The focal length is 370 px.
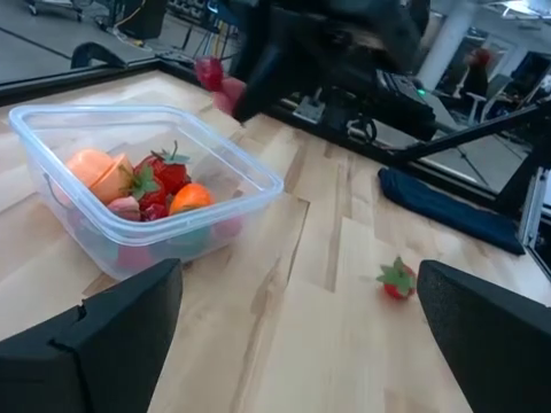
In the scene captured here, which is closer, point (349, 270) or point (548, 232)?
point (349, 270)

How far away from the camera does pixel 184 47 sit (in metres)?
3.149

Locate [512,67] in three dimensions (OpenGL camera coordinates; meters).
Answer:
(1.903, 1.120, -3.001)

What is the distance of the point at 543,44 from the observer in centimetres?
300.1

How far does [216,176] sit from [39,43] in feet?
9.339

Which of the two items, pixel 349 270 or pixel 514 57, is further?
pixel 514 57

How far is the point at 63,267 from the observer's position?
0.264 meters

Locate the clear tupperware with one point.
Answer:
(145, 184)

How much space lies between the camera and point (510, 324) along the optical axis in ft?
0.237

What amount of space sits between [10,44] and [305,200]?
276.0 cm

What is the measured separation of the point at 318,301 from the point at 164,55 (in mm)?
630

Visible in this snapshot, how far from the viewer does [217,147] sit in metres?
0.374

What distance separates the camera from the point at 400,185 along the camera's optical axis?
0.592 m

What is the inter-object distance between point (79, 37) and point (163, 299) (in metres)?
3.445

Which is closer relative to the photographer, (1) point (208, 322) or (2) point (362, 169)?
(1) point (208, 322)

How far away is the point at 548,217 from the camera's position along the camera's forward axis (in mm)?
701

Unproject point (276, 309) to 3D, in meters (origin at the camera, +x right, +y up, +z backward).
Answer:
(0.000, -0.084, -0.302)

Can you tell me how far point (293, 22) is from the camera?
9.09 inches
